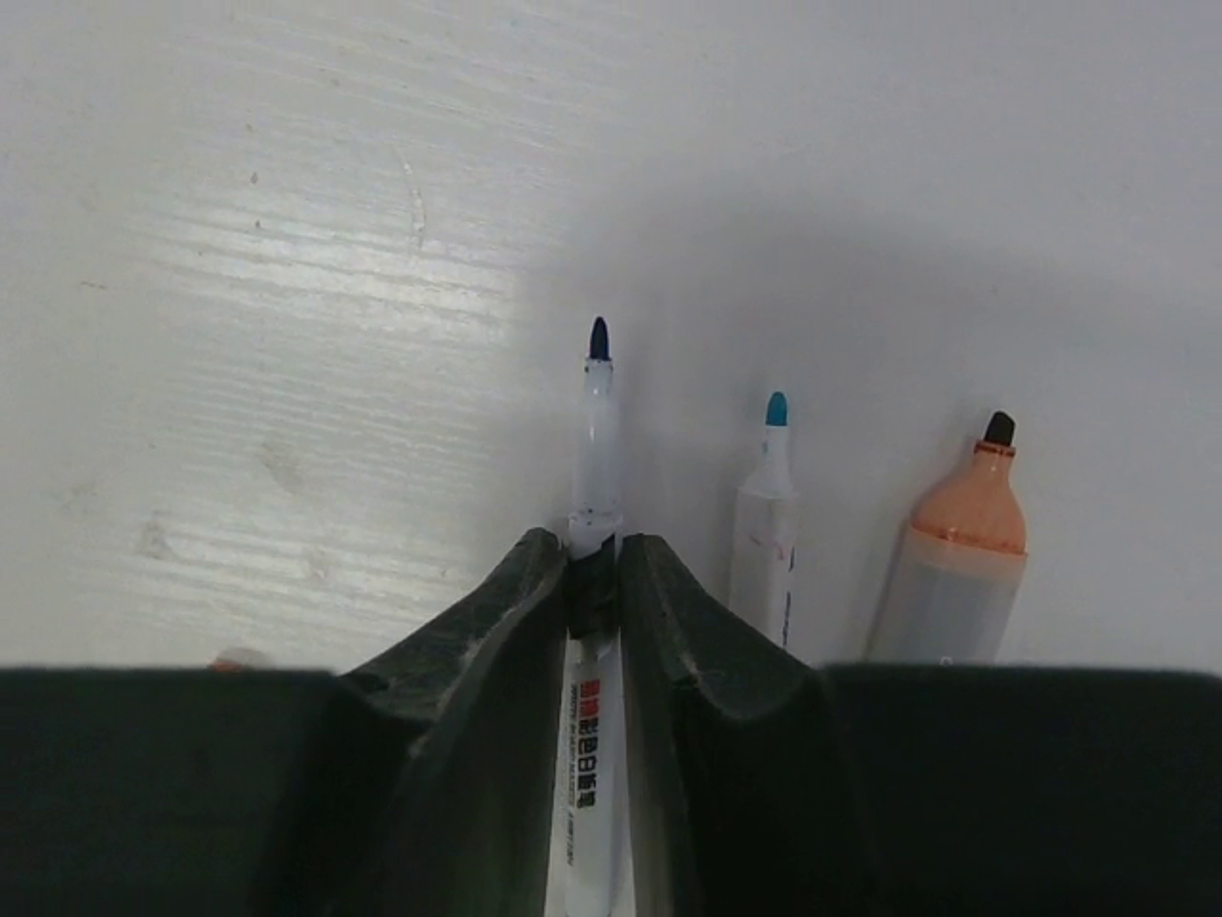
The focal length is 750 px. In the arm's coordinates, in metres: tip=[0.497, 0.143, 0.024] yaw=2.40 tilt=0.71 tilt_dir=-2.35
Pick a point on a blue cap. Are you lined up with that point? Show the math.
Blue cap: at (778, 409)
Going straight down, the gripper lands at: (593, 546)
Gap right in the picture ~ 0.036 m
Gap up in the picture ~ 0.027 m
Picture right, in the arm's axes = (cos(yaw), sin(yaw)) = (cos(2.40), sin(2.40)) = (-0.737, 0.675)
Picture up, in the arm's axes = (-sin(yaw), cos(yaw)) = (-0.675, -0.737)
Move = gap right * picture right + gap up * picture up = 0.036 * (-0.737, 0.675) + 0.027 * (-0.675, -0.737) = (-0.045, 0.004) m
New position = tip + move = (0.497, 0.143) + (-0.045, 0.004) = (0.452, 0.147) m
Length of the move = sqrt((-0.045)**2 + 0.004**2) = 0.045 m
Lined up (within 0.02 m)? 0.045 >= 0.02, so no
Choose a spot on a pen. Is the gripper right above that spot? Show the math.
Pen: at (596, 698)
Going straight down, the gripper lands at: (593, 546)
Gap right in the picture ~ 0.001 m
Gap up in the picture ~ -0.026 m
Picture right, in the arm's axes = (cos(yaw), sin(yaw)) = (cos(2.40), sin(2.40)) = (-0.737, 0.675)
Picture up, in the arm's axes = (-sin(yaw), cos(yaw)) = (-0.675, -0.737)
Move = gap right * picture right + gap up * picture up = 0.001 * (-0.737, 0.675) + (-0.026) * (-0.675, -0.737) = (0.017, 0.020) m
New position = tip + move = (0.497, 0.143) + (0.017, 0.020) = (0.514, 0.163) m
Length of the move = sqrt(0.017**2 + 0.020**2) = 0.026 m
Lined up (within 0.02 m)? 0.026 >= 0.02, so no
